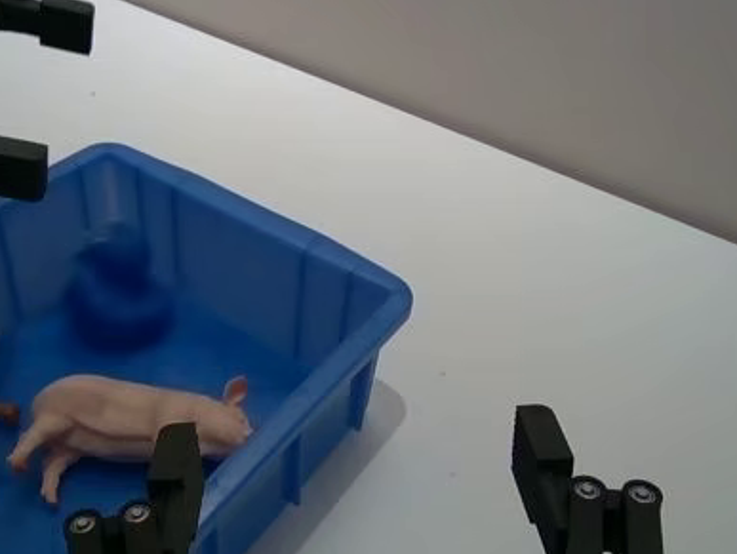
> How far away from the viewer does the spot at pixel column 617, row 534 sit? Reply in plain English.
Measured from the camera, the spot at pixel column 617, row 534 is 15 centimetres away.
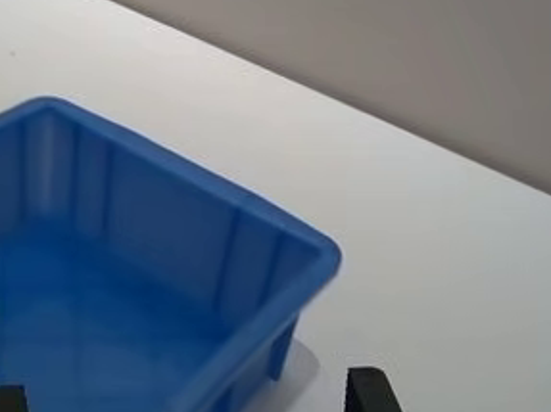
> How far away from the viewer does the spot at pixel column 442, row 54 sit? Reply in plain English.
Measured from the camera, the spot at pixel column 442, row 54 is 55 centimetres away.
